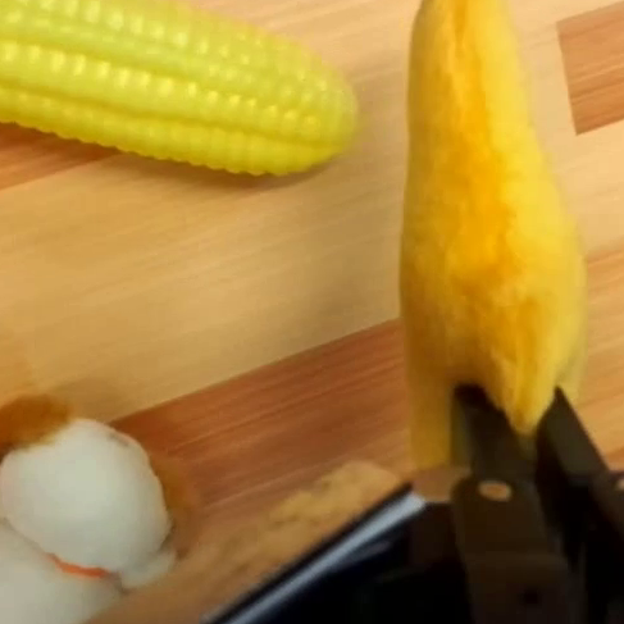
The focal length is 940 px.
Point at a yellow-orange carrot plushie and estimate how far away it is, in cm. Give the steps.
Location: (491, 236)
Edges: (406, 209), (562, 202)
Size in the image = sqrt((562 - 406)^2 + (209 - 202)^2) = 156 px
Real size ≈ 2.8 cm
Depth = focal length * real size / size in the image = 940 * 2.8 / 156 = 16.9 cm
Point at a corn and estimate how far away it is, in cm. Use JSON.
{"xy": [86, 60], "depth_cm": 17.9}
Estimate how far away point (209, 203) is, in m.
0.220
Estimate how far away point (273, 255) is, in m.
0.227
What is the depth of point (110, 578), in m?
0.205
